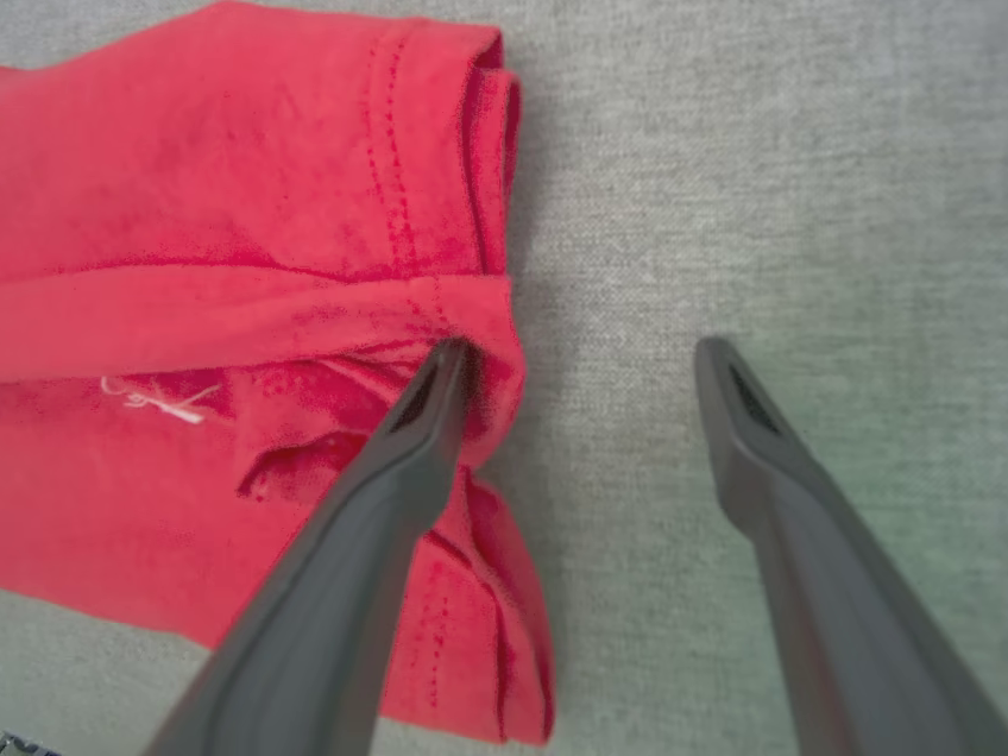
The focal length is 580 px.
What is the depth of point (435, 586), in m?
0.106
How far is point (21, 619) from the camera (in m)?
0.163
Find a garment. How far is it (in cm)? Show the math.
Location: (111, 258)
Opposite edges: (185, 16), (185, 636)
Apparent size = 636 - 16 = 620 px
Actual size ≈ 13.7 cm
Depth = focal length × actual size / apparent size = 580 × 13.7 / 620 = 12.8 cm
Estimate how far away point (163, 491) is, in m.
0.133
